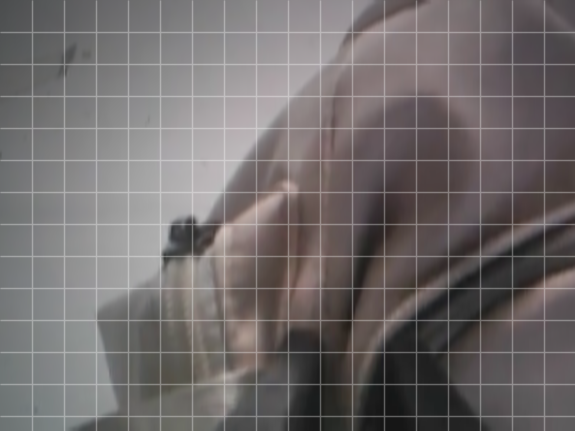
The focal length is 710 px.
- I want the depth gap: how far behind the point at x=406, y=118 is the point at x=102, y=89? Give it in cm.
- The point at x=102, y=89 is farther by 18.7 cm.
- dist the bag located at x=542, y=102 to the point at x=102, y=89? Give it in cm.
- Around 21.7 cm, point to point.
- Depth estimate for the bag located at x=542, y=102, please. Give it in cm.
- I'd estimate 13.1 cm.
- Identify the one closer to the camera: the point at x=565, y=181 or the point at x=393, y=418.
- I'd say the point at x=393, y=418.
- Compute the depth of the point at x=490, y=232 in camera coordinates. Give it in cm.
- 12.3 cm or so.
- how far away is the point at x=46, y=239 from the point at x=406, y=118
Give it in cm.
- My estimate is 19.7 cm.
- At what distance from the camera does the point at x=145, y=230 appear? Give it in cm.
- About 28.4 cm.
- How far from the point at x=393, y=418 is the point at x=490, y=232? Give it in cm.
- My estimate is 4.0 cm.
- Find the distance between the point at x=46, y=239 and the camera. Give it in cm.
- I'd say 27.9 cm.
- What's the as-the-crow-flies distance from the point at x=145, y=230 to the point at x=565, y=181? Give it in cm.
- It's about 18.7 cm.
